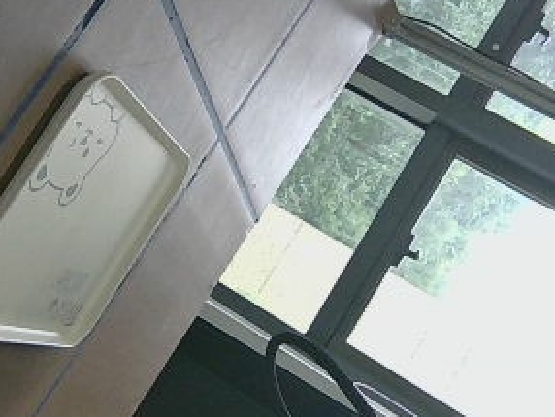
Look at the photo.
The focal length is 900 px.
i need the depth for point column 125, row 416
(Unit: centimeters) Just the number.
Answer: 125.6
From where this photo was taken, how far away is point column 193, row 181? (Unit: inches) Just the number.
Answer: 38.9
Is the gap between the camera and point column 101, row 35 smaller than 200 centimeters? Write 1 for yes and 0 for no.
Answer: 1
